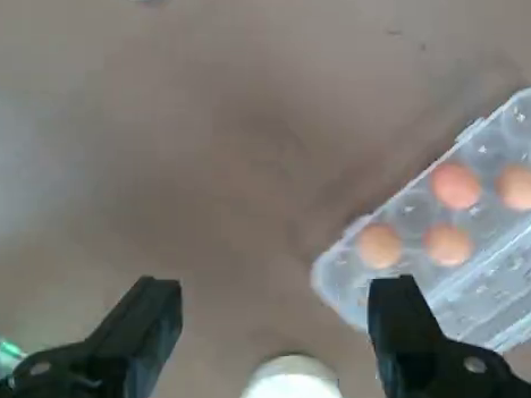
Q: What's the distance from my viewpoint to the orange-brown egg at (379, 245), in m? Number only.
A: 0.428
Q: I need the width of the orange-brown egg at (379, 245). [m] Number only.
A: 0.044
